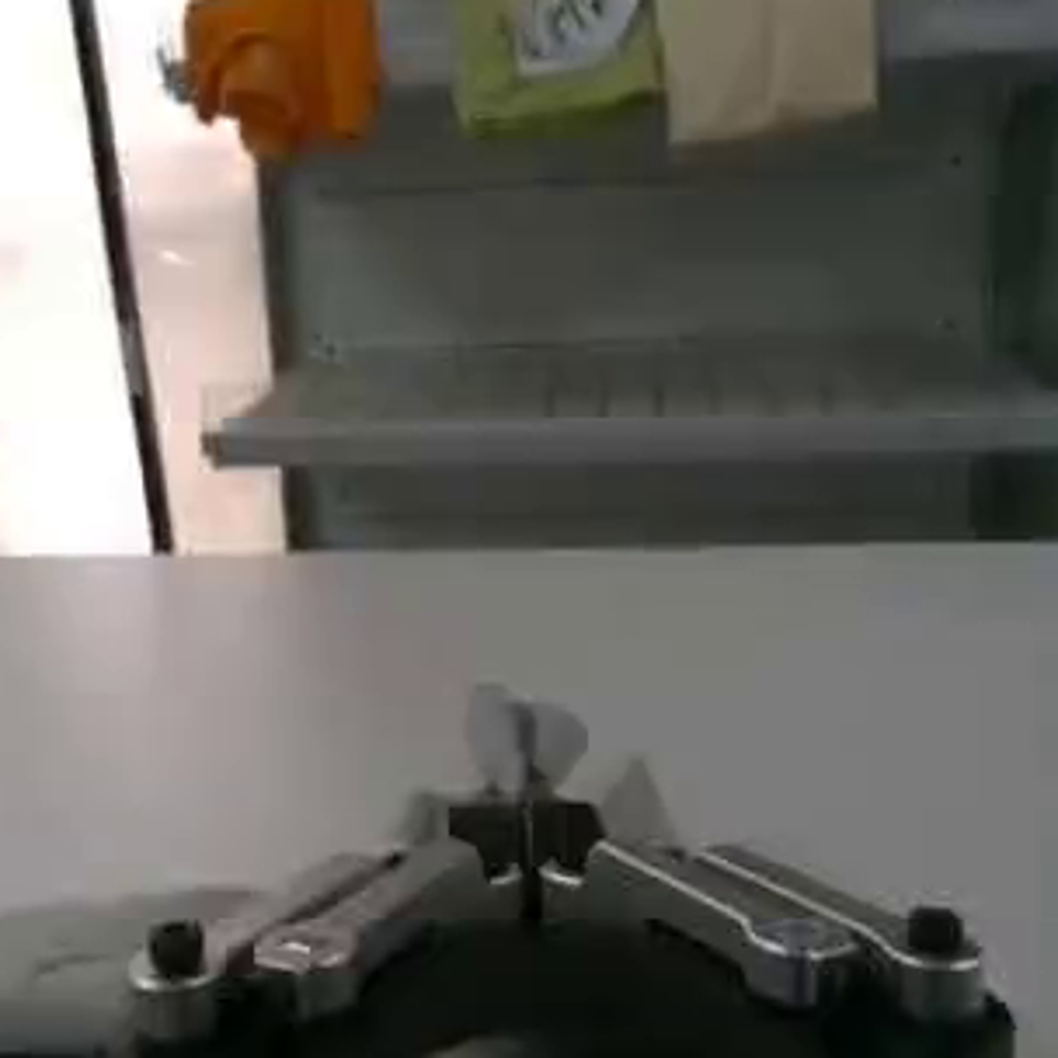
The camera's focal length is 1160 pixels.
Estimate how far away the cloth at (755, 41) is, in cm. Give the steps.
Physical size ~ 18.6 cm
Edges: (664, 52), (875, 27)
Size in the image = sqrt((875 - 664)**2 + (52 - 27)**2) = 212 px
Distance = focal length * physical size / size in the image = 1160 * 18.6 / 212 = 101.8 cm
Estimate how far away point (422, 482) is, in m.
1.575
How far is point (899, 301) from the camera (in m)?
1.439
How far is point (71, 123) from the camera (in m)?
1.722
